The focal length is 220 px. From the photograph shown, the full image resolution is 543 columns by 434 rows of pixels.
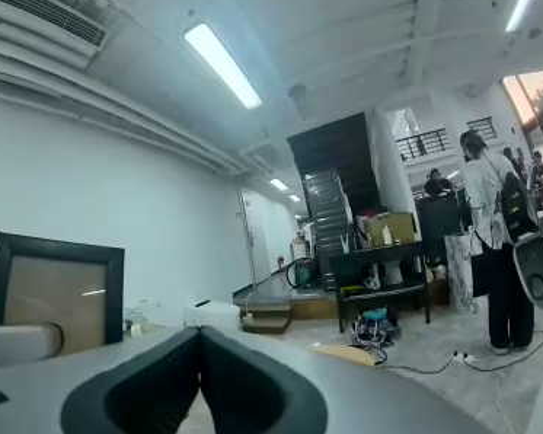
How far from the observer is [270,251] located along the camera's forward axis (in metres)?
5.759

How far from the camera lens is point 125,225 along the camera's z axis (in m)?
1.807

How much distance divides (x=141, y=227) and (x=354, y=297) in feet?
7.896

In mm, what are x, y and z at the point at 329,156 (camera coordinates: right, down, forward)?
(1034, -1036, 3946)

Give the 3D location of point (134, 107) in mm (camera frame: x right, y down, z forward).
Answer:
(-1201, -1069, 1674)

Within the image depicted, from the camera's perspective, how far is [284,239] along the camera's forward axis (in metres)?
7.387

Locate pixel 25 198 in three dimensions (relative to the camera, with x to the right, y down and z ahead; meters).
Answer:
(-1.724, -0.165, 0.946)

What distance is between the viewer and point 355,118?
3.450 metres

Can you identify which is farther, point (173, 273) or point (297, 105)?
point (297, 105)

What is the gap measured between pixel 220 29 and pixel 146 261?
2.277 m

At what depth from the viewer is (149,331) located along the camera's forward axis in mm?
1097

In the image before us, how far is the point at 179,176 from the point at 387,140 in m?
2.931

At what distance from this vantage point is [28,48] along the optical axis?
2.324ft

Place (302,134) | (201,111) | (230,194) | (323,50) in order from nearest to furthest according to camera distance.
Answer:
(323,50) < (201,111) < (302,134) < (230,194)

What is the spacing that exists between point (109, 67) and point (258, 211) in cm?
444.6

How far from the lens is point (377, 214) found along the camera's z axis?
10.223ft

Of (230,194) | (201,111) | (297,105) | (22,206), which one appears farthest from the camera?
(230,194)

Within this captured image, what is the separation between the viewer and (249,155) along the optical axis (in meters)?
3.654

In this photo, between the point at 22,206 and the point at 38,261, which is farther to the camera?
the point at 22,206

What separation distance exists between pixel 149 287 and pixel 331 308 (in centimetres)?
225.6

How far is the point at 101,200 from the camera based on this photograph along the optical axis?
1598 millimetres

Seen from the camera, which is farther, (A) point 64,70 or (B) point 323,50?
(B) point 323,50

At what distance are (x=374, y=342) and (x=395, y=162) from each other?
2.249 m
